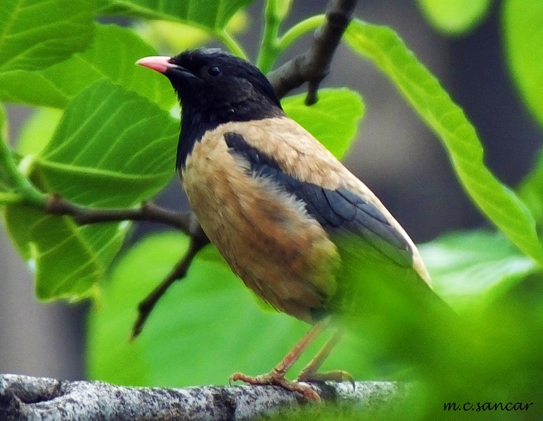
**Question:** Find the true width of the bird.
[A] 66 mm [B] 39 mm [C] 24 mm
**Answer:** A

**Question:** What distance is the bird from the camera at?
[A] 4856 mm [B] 2250 mm [C] 1043 mm [D] 483 mm
**Answer:** D

